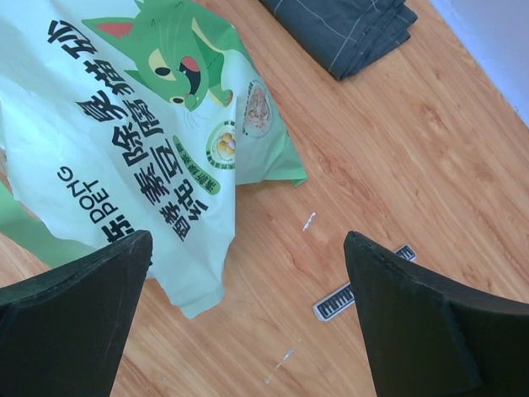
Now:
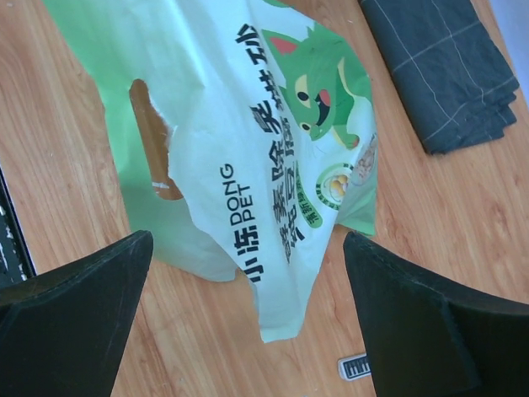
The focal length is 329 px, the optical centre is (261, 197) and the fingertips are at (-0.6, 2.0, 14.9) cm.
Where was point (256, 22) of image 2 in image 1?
[70, 14]
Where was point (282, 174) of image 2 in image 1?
[147, 156]
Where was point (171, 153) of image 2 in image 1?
[9, 177]
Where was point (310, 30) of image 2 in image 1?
[140, 3]
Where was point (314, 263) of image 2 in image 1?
[226, 227]
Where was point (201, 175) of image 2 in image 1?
[43, 187]
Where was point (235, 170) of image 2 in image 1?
[73, 170]
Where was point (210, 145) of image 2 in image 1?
[36, 155]
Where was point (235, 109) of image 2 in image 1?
[51, 111]
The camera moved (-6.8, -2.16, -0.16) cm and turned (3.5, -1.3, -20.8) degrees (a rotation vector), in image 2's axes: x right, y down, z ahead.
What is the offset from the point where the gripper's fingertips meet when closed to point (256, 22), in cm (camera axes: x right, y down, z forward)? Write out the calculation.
In image 1: (70, 14)
Lens distortion: small
With the camera's turn undone = (70, 14) rotated by (-3.5, 1.3, 20.8) degrees = (156, -10)
Shift in x = 156 − 256 = -100 px
Pixels from centre = 156 − 261 = -105 px
Depth = (focal length × move right − pixels from centre × move ahead) ÷ shift = (329 × (-6.8) − (-105) × (-0.16)) ÷ (-100) = (-2237.2 − 16.8) ÷ (-100) = -2254 ÷ (-100) = 22.5 cm
Right of the camera ≈ -0.3 cm
Down from the camera ≈ -12.1 cm
From the fingertips = (right, down, depth) − fingertips = (-0.3, -12.1, 22.5) − (-0.6, 2.0, 14.9) = (0.3, -14.1, 7.6) cm
Would closing now pinch that exact spot? no
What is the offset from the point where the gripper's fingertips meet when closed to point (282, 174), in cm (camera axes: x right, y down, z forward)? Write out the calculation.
In image 1: (147, 156)
Lens distortion: small
With the camera's turn undone = (147, 156) rotated by (-3.5, 1.3, 20.8) degrees = (174, 140)
Shift in x = 174 − 282 = -108 px
Pixels from centre = 174 − 261 = -87 px
Depth = (focal length × move right − pixels from centre × move ahead) ÷ shift = (329 × (-6.8) − (-87) × (-0.16)) ÷ (-108) = (-2237.2 − 13.92) ÷ (-108) = -2251.12 ÷ (-108) = 20.8 cm
Right of the camera = (x − centre x) × depth ÷ focal length = (282 − 261) × 20.8 ÷ 329 = 1.3 cm
Down from the camera = (y − centre y) × depth ÷ focal length = (174 − 197) × 20.8 ÷ 329 = -1.5 cm
From the fingertips = (right, down, depth) − fingertips = (1.3, -1.5, 20.8) − (-0.6, 2.0, 14.9) = (1.9, -3.5, 5.9) cm
Would closing now pinch that exact spot? no
